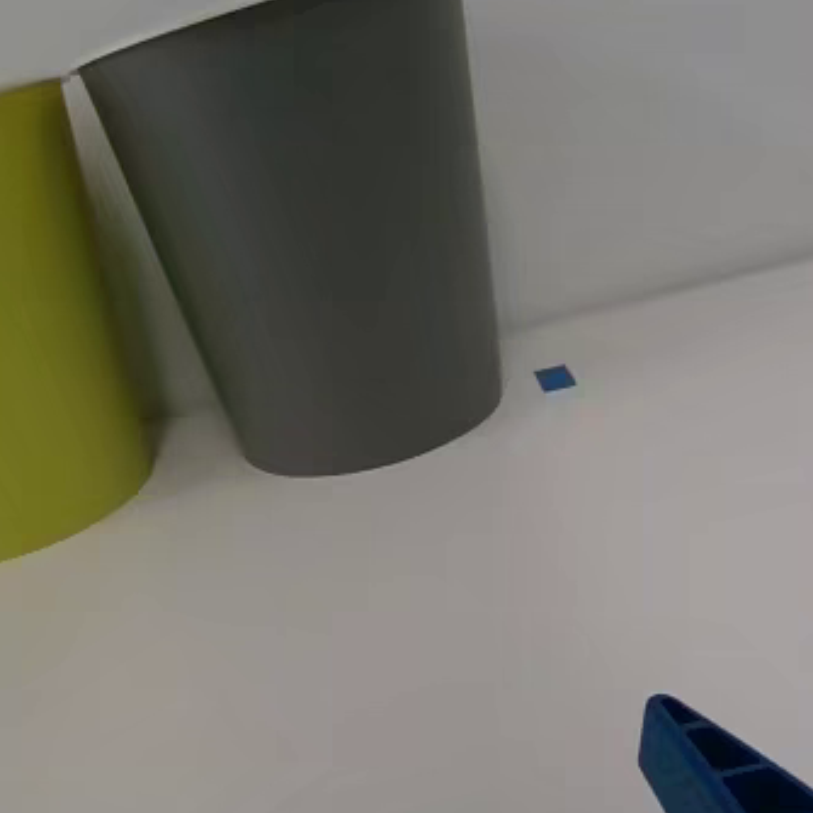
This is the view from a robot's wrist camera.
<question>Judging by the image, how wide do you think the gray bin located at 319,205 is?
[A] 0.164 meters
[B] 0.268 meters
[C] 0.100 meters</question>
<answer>[A] 0.164 meters</answer>
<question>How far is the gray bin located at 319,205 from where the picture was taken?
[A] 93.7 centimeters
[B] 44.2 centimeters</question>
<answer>[B] 44.2 centimeters</answer>
